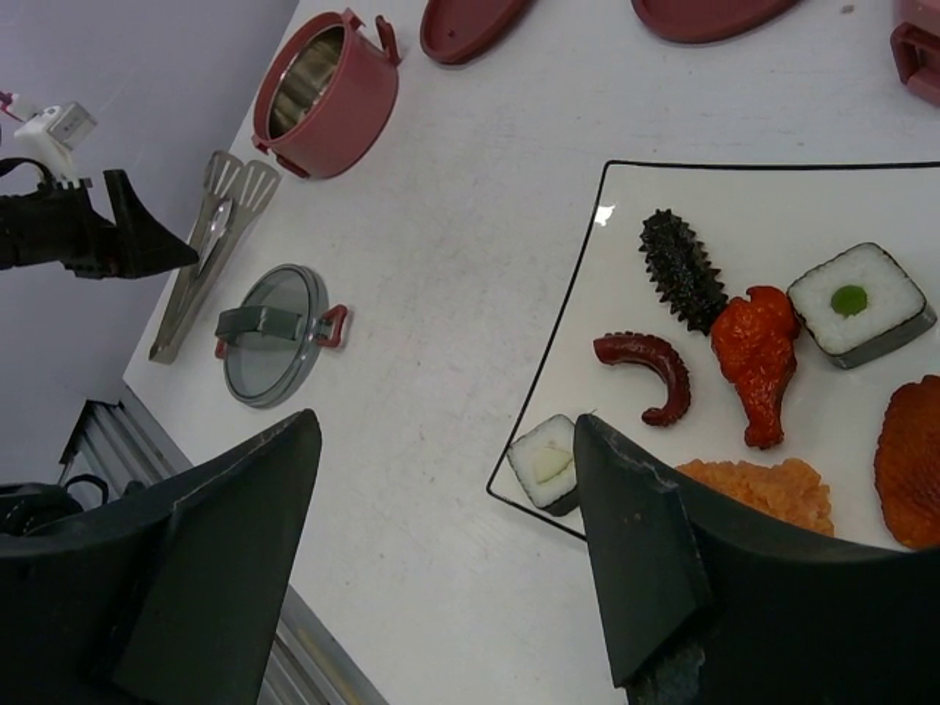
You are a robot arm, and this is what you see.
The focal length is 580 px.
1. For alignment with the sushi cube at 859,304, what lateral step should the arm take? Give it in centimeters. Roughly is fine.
17 cm to the right to line up with the sushi cube at 859,304.
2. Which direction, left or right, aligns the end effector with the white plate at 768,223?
Right, as far as I can tell.
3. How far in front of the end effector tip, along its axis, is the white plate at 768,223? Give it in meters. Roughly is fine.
I'd say 0.17 m.
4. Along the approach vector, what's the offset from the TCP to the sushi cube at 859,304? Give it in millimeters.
Still 90 mm.
